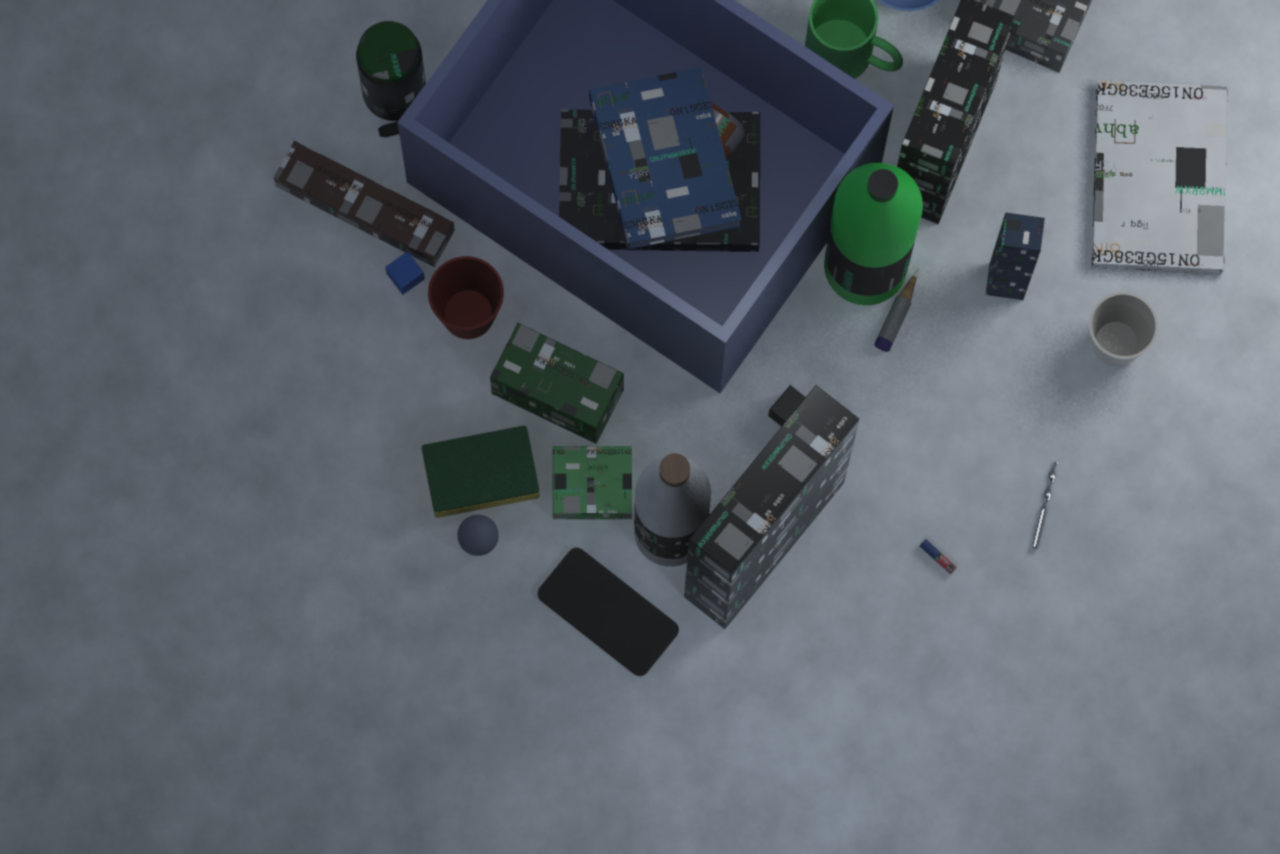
Tell me if the box seen at x=769, y=507 is nearer to the camera than 7 metres.
Answer:
yes
What is the distance between the cup seen at x=466, y=296 and the bottle seen at x=670, y=508, measured point to point? Reply in plain English.
Answer:
roughly 0.41 metres
I want to know how far the bottle seen at x=670, y=508 is from the camera. Reply in plain English.
Answer:
4.58 metres or so.
What distance separates the cup seen at x=466, y=296 from the camera? Reply in plain English.
Answer:
Close to 4.85 metres.
Estimate, in the real 3D scene, the distance from the mug seen at x=848, y=36 to the box seen at x=769, y=507. Reply in plain English.
Answer:
About 0.65 metres.
Straight-line distance, the surface at x=100, y=482 to the surface at x=1111, y=621? Reply in plain English.
Answer:
Straight line: 1.05 metres.
How much distance lies between the surface at x=597, y=628 and the surface at x=562, y=586, point to point? Reply in plain English.
Answer:
About 0.06 metres.
How far is the mug seen at x=848, y=36 from me, looking through this camera? Reply in plain English.
Answer:
4.92 metres or so.
